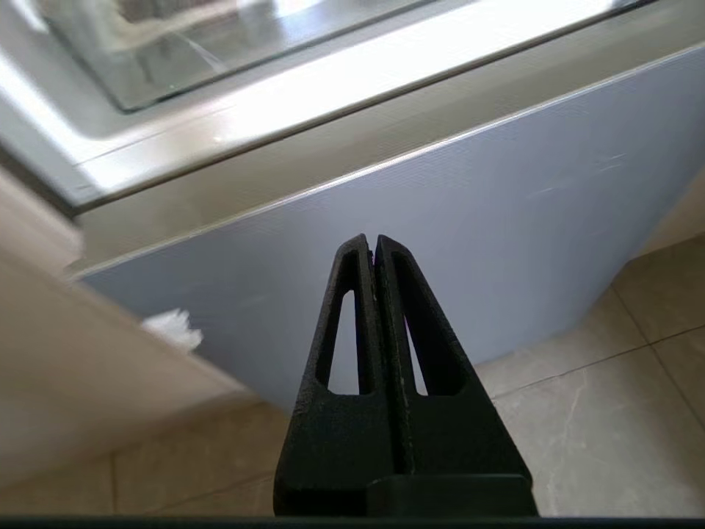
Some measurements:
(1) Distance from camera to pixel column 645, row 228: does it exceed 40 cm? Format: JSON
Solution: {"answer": true}
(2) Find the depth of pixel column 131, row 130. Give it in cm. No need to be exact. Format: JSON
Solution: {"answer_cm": 36}
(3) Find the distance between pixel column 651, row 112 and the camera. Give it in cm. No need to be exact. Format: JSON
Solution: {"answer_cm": 43}
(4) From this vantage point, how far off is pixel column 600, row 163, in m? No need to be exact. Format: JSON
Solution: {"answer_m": 0.48}
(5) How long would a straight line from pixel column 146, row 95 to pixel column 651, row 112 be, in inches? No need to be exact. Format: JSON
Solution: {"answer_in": 17}
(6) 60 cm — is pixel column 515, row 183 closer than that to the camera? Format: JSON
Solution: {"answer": true}
